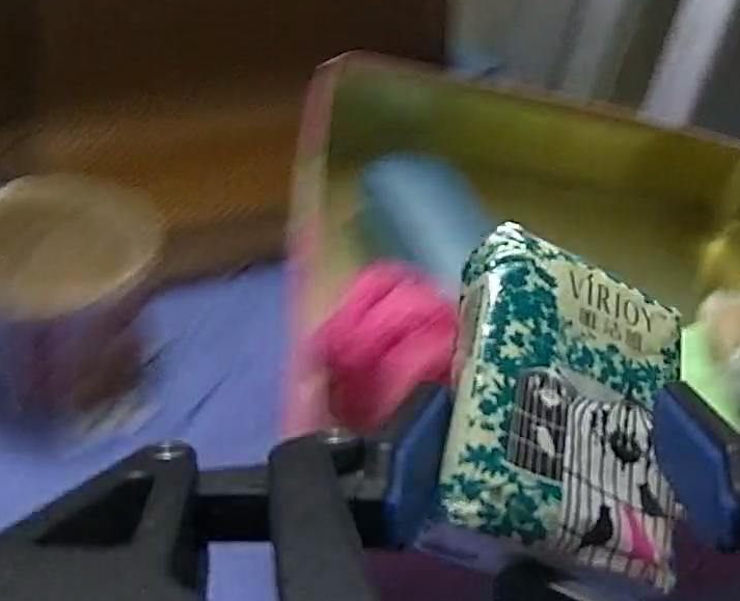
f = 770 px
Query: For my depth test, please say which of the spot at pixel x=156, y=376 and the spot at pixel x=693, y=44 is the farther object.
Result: spot at pixel x=693, y=44
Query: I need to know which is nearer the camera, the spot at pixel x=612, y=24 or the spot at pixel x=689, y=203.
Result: spot at pixel x=689, y=203
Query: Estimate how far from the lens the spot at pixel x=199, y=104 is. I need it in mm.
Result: 481
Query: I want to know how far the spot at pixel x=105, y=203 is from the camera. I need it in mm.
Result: 309
